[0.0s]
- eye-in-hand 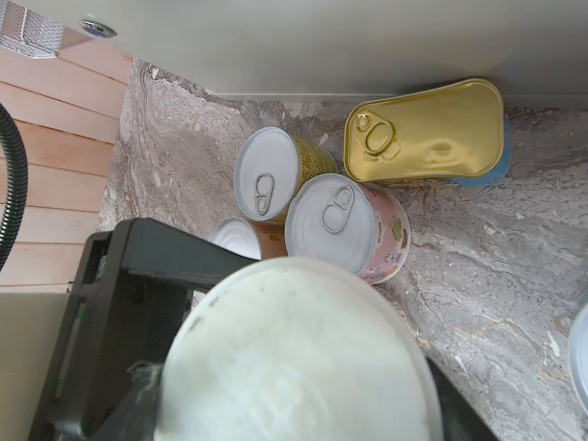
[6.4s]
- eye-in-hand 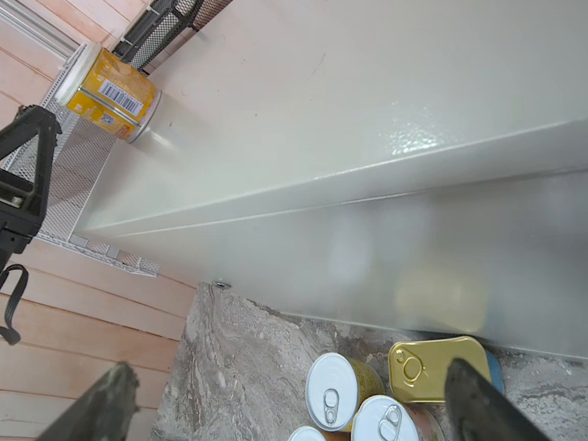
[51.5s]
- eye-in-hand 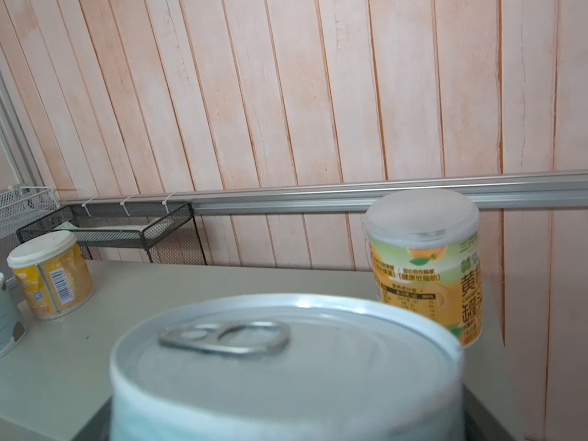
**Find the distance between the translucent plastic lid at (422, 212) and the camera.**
24.1 cm

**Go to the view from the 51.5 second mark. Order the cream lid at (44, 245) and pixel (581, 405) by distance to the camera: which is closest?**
The cream lid at (44, 245)

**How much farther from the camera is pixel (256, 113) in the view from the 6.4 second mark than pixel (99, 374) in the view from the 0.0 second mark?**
5.8 cm

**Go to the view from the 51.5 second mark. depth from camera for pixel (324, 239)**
57.3 cm

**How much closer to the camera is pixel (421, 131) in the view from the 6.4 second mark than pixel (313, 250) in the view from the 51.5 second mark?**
49.0 cm

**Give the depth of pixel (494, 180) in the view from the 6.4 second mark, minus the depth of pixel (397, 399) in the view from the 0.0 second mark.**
2.5 cm

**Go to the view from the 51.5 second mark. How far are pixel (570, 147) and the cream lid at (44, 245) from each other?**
59.7 cm

